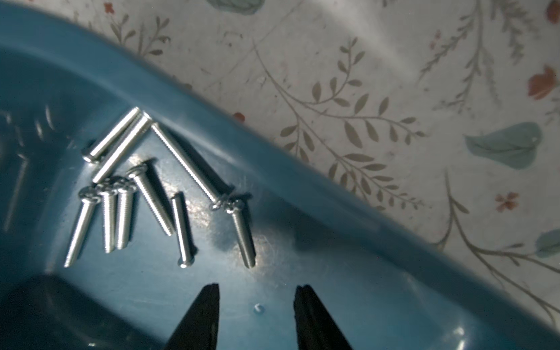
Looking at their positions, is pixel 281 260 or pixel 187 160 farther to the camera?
pixel 281 260

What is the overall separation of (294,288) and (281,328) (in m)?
0.027

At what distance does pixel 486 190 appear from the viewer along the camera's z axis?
0.116m

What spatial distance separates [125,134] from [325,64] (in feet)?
0.286

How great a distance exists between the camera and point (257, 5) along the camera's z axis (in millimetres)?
85

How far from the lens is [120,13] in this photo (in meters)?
0.081

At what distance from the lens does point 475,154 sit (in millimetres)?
110

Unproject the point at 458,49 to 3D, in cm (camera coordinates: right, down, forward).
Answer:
(7.1, -4.7, 9.6)

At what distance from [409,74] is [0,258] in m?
0.189

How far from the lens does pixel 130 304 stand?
4.64 inches

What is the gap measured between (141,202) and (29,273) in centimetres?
6.8

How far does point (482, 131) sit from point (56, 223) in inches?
7.81

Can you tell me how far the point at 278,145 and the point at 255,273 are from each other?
0.064 m

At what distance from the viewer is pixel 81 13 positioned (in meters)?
0.080

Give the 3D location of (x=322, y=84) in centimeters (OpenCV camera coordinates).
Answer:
(1.7, -3.6, 9.6)

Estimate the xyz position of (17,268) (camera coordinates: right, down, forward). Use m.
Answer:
(-0.124, 0.042, 0.097)

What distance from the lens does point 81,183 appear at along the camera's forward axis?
9.4cm

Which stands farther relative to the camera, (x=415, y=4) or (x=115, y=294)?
(x=115, y=294)

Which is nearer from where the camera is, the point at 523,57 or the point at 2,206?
the point at 2,206

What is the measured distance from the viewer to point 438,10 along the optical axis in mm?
91

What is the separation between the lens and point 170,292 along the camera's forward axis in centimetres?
11.7
